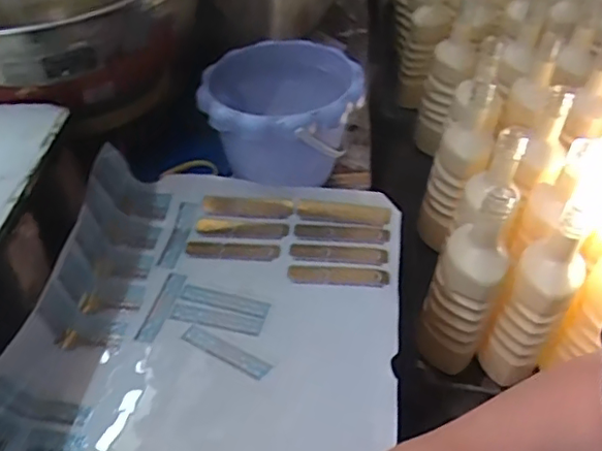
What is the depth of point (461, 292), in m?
0.649
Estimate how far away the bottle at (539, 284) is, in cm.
69.2
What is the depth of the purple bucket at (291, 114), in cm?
60.6
